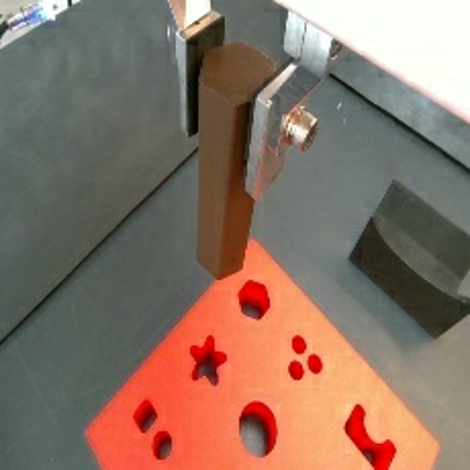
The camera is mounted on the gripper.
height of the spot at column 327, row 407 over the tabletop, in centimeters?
Approximately 4.9 cm.
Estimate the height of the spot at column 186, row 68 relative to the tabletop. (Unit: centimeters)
Approximately 28.8 cm.
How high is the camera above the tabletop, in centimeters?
Approximately 37.1 cm.
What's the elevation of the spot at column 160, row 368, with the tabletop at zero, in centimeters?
Approximately 4.9 cm.
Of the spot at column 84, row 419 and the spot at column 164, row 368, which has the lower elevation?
The spot at column 84, row 419.
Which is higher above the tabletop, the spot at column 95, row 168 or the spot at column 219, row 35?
The spot at column 219, row 35.
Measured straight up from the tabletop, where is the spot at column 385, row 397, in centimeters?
Approximately 4.9 cm.
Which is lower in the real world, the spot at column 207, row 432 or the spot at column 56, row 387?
The spot at column 56, row 387.
